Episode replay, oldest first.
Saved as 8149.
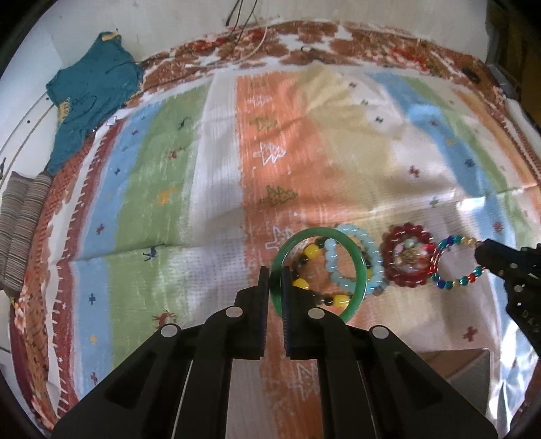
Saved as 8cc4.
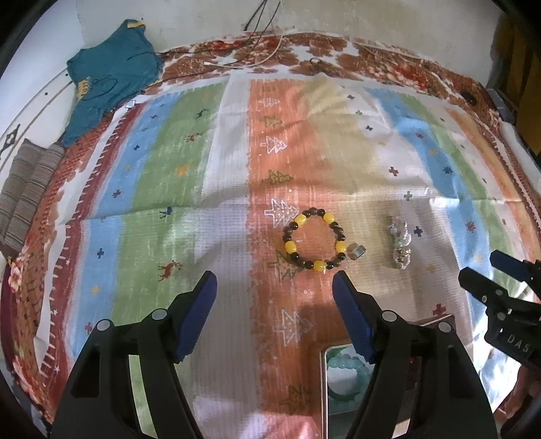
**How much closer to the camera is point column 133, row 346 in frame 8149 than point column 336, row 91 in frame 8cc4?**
0.243 m

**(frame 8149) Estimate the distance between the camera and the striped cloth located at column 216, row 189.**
0.244 m

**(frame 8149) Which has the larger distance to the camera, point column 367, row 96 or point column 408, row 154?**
point column 367, row 96

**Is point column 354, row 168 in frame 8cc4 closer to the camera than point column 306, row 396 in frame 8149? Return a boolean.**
false

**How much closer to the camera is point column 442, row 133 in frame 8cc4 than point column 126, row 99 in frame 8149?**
0.061 m

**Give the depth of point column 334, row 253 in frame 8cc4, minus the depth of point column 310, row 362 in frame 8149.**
0.082 m

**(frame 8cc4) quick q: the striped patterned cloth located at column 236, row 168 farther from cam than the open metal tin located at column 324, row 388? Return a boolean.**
true

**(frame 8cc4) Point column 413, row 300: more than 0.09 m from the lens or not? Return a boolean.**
true

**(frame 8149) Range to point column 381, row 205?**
0.209 m

